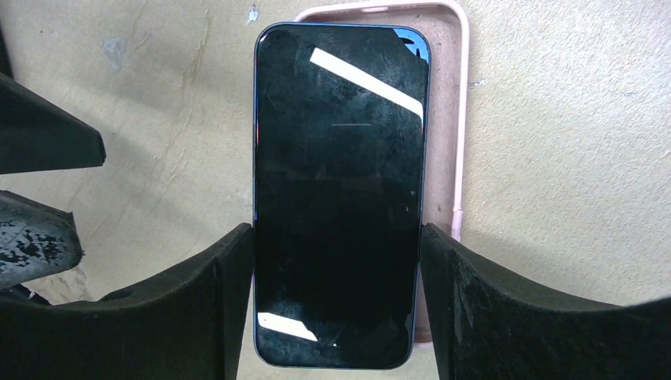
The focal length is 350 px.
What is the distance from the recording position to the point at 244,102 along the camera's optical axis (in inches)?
6.72

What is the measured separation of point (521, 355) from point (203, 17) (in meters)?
0.19

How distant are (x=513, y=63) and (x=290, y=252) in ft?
0.39

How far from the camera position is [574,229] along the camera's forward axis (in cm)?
14.3

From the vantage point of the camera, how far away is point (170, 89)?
0.590 ft

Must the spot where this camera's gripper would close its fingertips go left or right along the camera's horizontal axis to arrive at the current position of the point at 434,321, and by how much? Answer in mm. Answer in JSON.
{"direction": "right", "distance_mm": 35}

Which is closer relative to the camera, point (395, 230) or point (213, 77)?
point (395, 230)

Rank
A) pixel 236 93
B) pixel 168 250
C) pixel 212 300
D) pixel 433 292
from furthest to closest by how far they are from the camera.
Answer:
pixel 168 250, pixel 236 93, pixel 433 292, pixel 212 300

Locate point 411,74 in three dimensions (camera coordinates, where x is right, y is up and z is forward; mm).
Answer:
(27, 48, 135)

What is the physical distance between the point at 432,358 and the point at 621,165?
0.392ft

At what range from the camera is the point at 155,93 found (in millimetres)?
183

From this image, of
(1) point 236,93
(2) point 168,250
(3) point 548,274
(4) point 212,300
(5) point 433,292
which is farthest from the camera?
(2) point 168,250

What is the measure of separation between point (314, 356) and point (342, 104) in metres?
0.11

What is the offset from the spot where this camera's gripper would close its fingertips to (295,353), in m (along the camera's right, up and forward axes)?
(-0.019, -0.055, 0.002)

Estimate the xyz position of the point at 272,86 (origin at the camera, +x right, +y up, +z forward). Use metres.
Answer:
(-0.028, 0.044, 0.138)

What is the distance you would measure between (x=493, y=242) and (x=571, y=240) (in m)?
0.03

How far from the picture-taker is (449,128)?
148 millimetres

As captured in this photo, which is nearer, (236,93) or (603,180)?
(603,180)

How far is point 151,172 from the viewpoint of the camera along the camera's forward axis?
0.19m

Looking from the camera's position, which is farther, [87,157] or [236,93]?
[236,93]

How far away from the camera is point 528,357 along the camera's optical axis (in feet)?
0.21

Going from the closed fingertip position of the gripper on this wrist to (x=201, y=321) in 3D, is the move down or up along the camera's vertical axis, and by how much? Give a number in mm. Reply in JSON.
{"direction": "down", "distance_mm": 17}

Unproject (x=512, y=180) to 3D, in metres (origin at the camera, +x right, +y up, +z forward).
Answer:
(0.073, 0.006, 0.146)

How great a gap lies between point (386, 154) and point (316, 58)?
0.156 ft

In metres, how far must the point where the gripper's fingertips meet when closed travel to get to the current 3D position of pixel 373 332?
0.05

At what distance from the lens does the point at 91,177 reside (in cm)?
20.5

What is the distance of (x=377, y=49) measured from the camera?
0.14m
